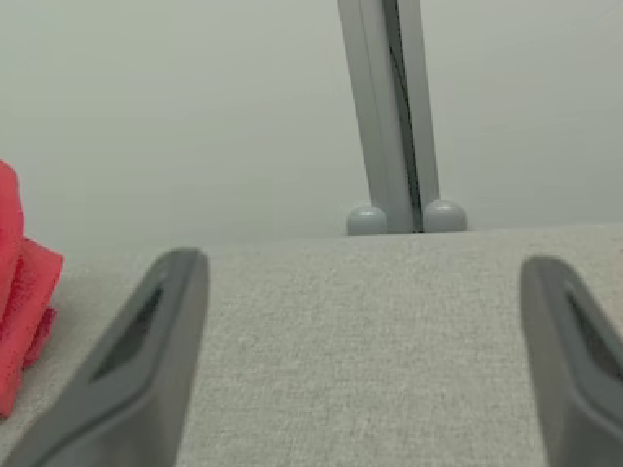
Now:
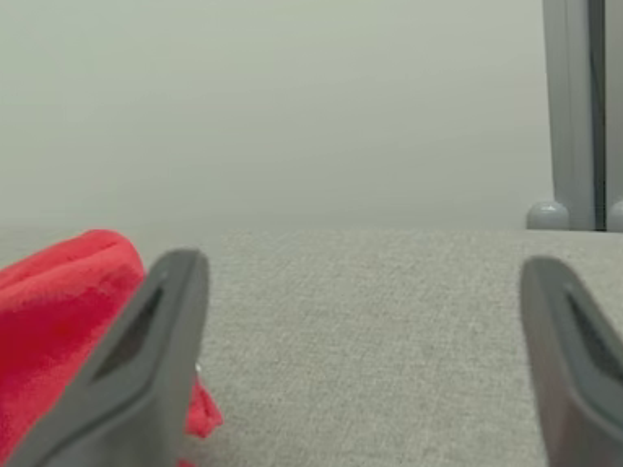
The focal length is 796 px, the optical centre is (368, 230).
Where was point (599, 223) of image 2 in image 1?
[416, 224]
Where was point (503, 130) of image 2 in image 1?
[316, 141]
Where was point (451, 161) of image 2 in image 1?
[269, 174]
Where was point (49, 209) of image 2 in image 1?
out of view
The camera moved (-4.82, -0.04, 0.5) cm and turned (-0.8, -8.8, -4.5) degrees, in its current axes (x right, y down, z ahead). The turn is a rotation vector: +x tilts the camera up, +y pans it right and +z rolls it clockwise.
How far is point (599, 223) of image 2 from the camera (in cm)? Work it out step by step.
Match in image 1: (416, 224)
Lens distortion: small
Without the rotation = (416, 224) rotated by (0.8, 8.8, 4.5) degrees = (542, 221)
Disparity in x = 542 - 599 = -57 px
Pixels from centre = 542 - 368 = 174 px
Depth = (focal length · move right - pixels from centre · move ahead) / disparity = (796 · (-4.82) - 174 · 0.5) / (-57) = (-3836.72 - 87) / (-57) = -3923.72 / (-57) = 68.8 cm
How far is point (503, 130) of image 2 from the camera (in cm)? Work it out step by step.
Match in image 1: (316, 141)
Lens distortion: small
Without the rotation = (316, 141) rotated by (0.8, 8.8, 4.5) degrees = (446, 130)
Disparity in x = 446 - 503 = -57 px
Pixels from centre = 446 - 368 = 78 px
Depth = (focal length · move right - pixels from centre · move ahead) / disparity = (796 · (-4.82) - 78 · 0.5) / (-57) = (-3836.72 - 39) / (-57) = -3875.72 / (-57) = 68.0 cm
